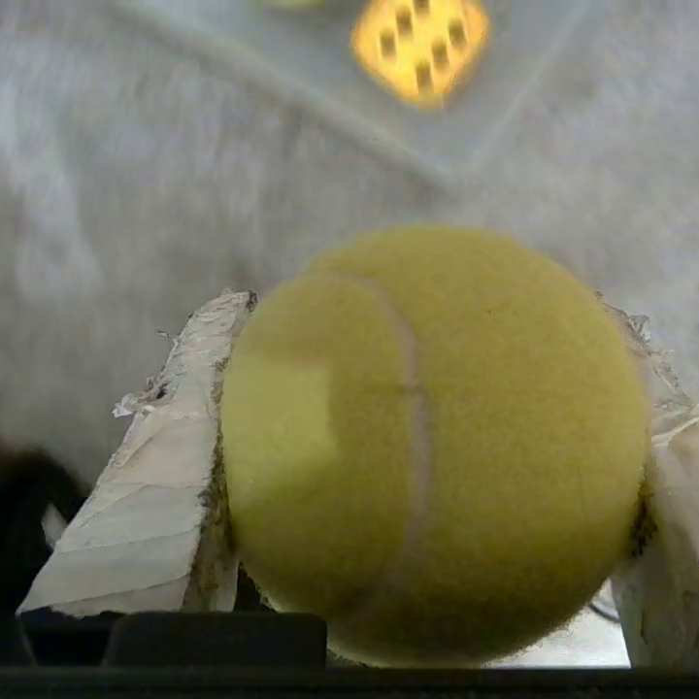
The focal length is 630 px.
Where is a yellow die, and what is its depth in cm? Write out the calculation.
Position in the image: (418, 37)
Opposite edges: (354, 53), (481, 53)
Apparent span = 481 - 354 = 127 px
Actual span ≈ 6.0 cm
Distance = focal length * actual span / apparent span = 630 * 6.0 / 127 = 29.8 cm
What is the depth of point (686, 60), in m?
0.348
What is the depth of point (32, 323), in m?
0.442
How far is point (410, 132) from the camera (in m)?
0.367
